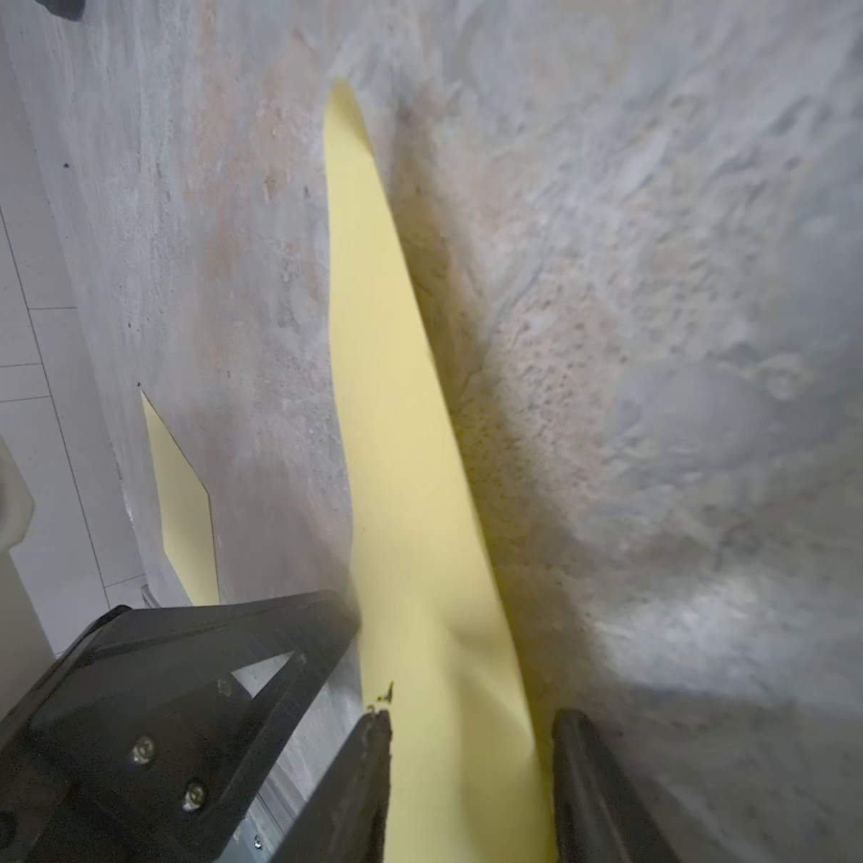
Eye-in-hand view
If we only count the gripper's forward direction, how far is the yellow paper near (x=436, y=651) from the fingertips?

Approximately 1.1 in.

